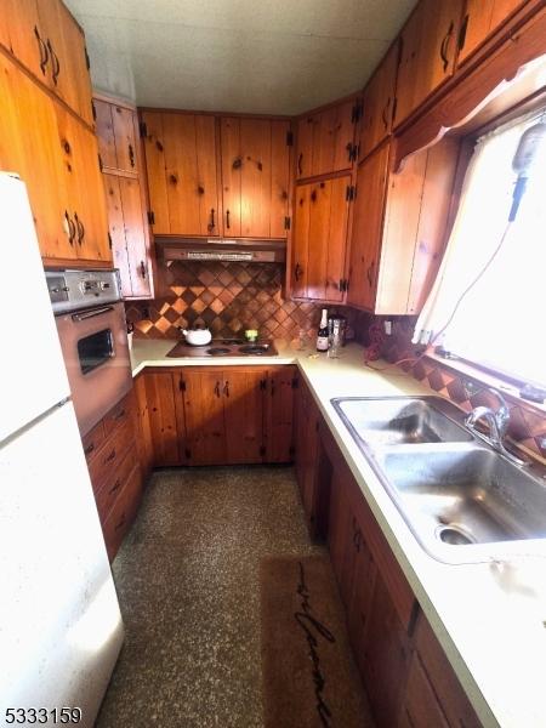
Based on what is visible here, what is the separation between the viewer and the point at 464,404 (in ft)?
4.12

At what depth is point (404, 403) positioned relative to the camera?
1369mm

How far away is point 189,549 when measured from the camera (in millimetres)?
1643

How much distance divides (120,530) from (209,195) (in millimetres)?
2118

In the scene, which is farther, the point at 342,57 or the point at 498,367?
the point at 342,57

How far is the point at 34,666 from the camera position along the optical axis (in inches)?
27.6

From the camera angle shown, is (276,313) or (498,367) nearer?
(498,367)

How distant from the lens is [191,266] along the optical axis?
239 centimetres

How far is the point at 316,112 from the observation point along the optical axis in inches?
73.6

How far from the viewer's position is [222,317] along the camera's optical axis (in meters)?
2.52

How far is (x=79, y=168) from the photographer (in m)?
1.33

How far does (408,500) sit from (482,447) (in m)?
0.31

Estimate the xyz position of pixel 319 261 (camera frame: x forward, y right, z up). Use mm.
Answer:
(2023, 316, 693)

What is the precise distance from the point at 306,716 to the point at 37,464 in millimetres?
1217

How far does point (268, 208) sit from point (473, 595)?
2.22 meters

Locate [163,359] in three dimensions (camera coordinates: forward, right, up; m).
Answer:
(2.02, -0.74, 0.03)

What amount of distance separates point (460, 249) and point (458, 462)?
94cm

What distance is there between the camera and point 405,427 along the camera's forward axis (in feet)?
4.54

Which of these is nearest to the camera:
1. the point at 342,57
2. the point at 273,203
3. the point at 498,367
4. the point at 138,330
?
the point at 498,367

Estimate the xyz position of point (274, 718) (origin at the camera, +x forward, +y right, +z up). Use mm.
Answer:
(1015, 6, -1203)

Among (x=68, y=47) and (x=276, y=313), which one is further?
(x=276, y=313)

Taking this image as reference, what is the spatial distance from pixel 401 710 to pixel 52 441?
1.10 metres

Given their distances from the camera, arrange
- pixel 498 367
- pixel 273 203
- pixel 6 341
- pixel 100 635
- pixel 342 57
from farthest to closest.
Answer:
pixel 273 203
pixel 342 57
pixel 498 367
pixel 100 635
pixel 6 341
